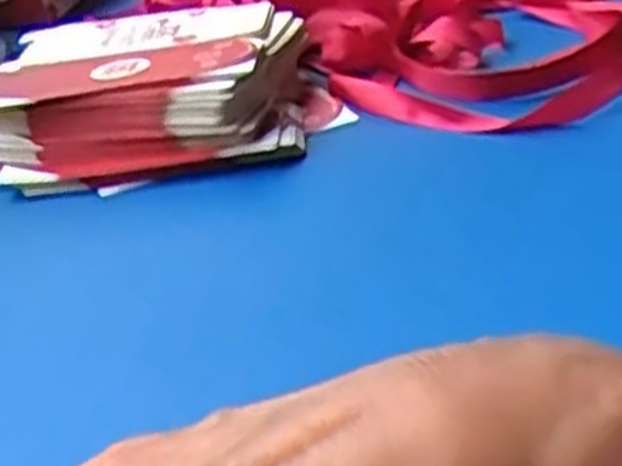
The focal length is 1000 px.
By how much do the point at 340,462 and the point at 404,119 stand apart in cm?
49.0

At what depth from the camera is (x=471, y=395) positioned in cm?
14.8

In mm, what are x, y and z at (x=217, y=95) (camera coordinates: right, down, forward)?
(-53, -79, 579)

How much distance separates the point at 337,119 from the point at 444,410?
51.0 centimetres

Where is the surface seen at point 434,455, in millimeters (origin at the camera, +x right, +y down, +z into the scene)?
(17, 31, 139)

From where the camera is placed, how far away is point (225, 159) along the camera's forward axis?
0.58 m

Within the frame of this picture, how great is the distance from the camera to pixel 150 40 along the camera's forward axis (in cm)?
68.6

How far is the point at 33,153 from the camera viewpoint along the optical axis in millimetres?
607

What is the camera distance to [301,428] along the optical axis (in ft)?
0.48

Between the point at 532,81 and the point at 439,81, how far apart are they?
0.189 feet

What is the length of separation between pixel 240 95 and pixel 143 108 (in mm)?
57

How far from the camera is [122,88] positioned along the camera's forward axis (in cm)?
59.9

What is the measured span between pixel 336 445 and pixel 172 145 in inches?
17.83

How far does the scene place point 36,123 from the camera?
612mm

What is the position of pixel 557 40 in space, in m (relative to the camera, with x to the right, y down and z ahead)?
(0.172, -0.134, 0.691)

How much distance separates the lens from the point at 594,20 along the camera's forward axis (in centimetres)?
71.2

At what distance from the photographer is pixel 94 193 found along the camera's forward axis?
58.8 centimetres
